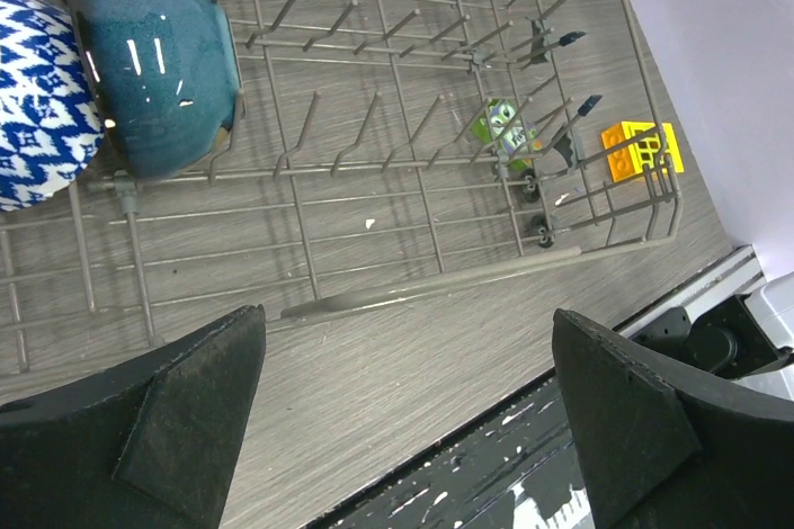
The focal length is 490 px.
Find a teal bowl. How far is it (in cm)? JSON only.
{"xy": [158, 79], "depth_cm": 23.2}
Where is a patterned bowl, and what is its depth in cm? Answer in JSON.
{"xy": [18, 113], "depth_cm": 21.8}
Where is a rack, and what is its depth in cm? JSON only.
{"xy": [507, 125], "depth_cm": 47.4}
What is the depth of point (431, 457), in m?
0.402
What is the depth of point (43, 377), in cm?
28.3
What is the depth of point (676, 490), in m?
0.080
